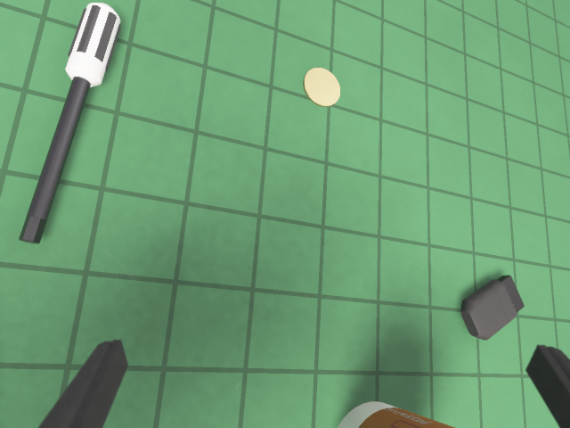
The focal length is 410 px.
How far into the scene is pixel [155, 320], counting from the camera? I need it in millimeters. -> 185 mm
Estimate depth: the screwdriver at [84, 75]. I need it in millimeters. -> 181 mm
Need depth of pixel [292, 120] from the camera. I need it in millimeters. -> 237 mm
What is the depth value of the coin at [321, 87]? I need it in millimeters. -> 247 mm
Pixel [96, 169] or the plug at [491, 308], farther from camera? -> the plug at [491, 308]
